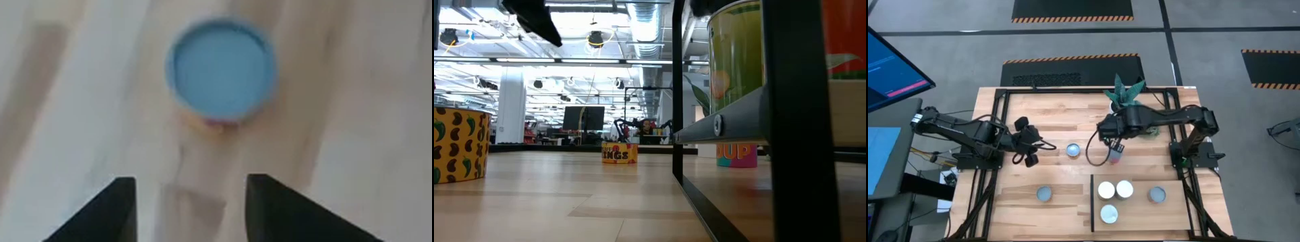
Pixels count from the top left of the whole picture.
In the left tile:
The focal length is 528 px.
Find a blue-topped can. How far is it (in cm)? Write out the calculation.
Position in the image: (223, 68)
Edges: (185, 32), (259, 106)
Size in pixels = √((259 - 185)² + (106 - 32)²) = 105 px
Actual size ≈ 6.3 cm
Distance from the camera = focal length · actual size / size in pixels = 528 · 6.3 / 105 = 31.7 cm
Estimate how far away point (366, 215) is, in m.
0.298
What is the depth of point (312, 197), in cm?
30.6
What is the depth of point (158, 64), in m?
0.350
